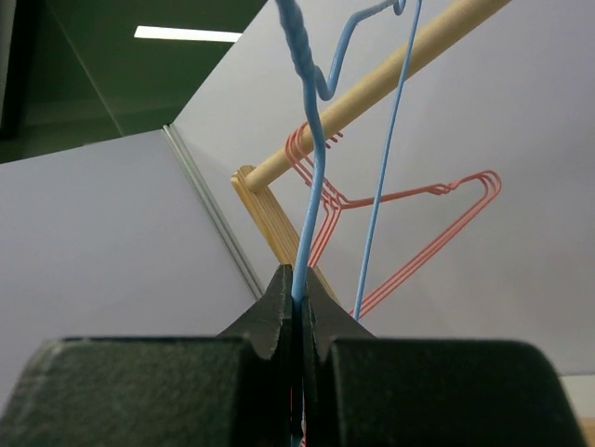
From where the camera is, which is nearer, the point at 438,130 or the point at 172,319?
the point at 438,130

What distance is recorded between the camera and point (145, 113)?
2.48 meters

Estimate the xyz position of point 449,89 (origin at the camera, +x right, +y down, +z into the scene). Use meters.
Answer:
(0.248, -0.230, 0.605)

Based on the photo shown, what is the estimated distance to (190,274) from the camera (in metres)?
1.00

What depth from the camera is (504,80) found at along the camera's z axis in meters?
0.56

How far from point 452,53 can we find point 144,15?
2380 millimetres

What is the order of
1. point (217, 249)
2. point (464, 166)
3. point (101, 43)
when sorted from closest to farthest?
1. point (464, 166)
2. point (217, 249)
3. point (101, 43)

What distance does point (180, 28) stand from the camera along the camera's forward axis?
2.38 m

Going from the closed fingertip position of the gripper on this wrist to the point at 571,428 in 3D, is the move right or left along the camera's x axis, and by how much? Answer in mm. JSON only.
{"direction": "right", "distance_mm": 24}

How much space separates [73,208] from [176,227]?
9.93 inches

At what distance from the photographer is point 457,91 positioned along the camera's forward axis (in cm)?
59.9

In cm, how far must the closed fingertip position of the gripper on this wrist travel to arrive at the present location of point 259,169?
35.6

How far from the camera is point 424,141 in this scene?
0.66 metres

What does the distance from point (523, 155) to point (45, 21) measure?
2852mm

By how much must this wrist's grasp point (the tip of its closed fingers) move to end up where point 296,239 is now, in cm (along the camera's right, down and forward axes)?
(-0.6, -0.2, 37.9)

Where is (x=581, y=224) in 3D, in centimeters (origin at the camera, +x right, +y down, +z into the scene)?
(43.7, -0.4, 56.1)

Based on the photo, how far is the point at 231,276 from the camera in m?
1.08

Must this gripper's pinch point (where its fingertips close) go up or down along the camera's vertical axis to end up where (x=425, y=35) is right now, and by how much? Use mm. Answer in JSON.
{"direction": "up", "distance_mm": 185}

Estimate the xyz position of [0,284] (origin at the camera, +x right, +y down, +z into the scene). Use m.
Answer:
(-0.607, 0.115, 0.726)

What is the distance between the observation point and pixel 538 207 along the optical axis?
58.7 cm

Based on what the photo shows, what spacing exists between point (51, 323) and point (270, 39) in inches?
29.93

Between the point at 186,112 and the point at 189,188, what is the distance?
219 millimetres

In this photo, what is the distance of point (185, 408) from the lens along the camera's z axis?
0.099 ft

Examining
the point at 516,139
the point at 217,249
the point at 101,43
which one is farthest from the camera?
the point at 101,43

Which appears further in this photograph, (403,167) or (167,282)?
(167,282)

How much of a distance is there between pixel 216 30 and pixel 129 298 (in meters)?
2.23
